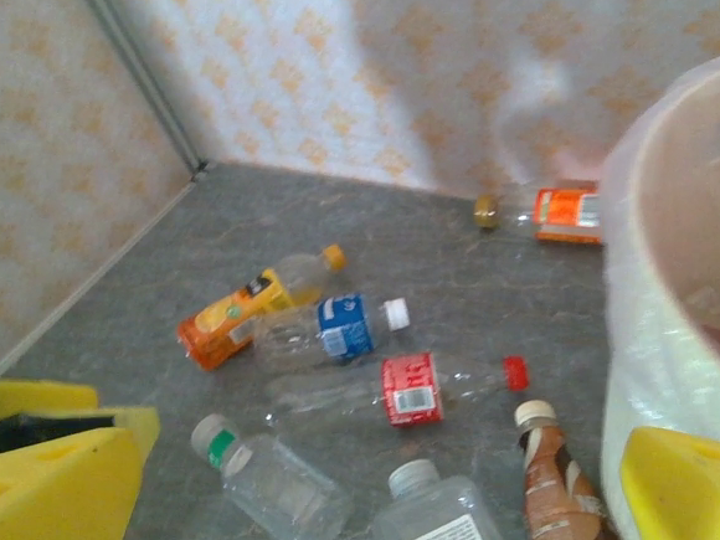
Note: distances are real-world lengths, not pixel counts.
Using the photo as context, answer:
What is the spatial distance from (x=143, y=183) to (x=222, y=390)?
485 millimetres

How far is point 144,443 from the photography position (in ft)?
0.821

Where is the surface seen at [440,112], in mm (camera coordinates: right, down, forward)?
(98, -192, 587)

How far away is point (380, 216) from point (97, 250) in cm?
49.0

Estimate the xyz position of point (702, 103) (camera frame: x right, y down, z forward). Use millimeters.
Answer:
(162, -79, 220)

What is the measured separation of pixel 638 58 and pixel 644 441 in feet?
1.516

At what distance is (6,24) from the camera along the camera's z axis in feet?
2.128

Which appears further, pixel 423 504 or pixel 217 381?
pixel 217 381

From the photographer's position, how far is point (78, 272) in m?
0.803

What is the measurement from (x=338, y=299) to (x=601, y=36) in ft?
1.160

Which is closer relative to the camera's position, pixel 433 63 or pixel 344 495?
pixel 344 495

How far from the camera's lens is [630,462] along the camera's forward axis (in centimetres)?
9.0

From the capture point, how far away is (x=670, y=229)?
0.251 metres

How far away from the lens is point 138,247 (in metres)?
0.764

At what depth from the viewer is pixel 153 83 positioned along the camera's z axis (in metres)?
0.813

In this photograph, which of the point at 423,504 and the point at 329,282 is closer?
the point at 423,504

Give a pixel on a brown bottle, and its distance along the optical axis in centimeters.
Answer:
[560,489], 34.1 centimeters

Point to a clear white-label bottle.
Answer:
(454,533)

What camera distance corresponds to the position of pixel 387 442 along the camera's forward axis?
45.4cm
